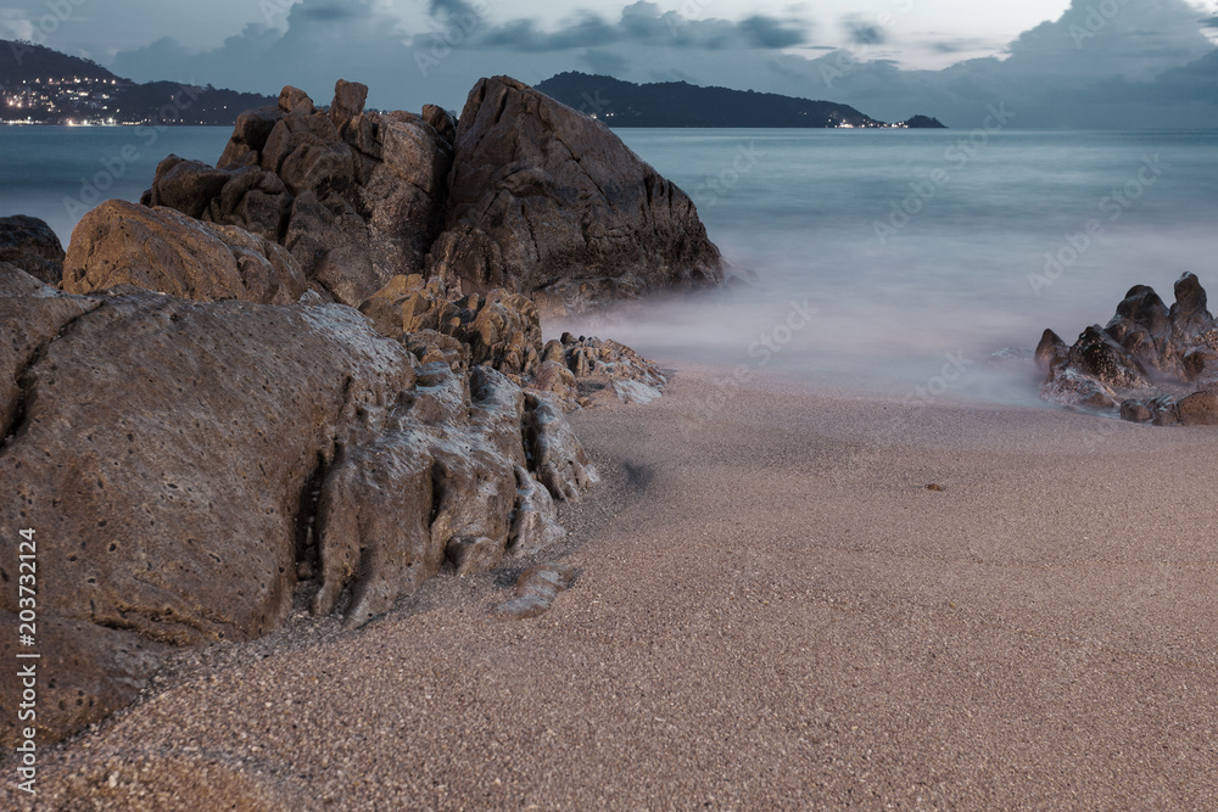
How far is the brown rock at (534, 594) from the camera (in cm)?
347.9
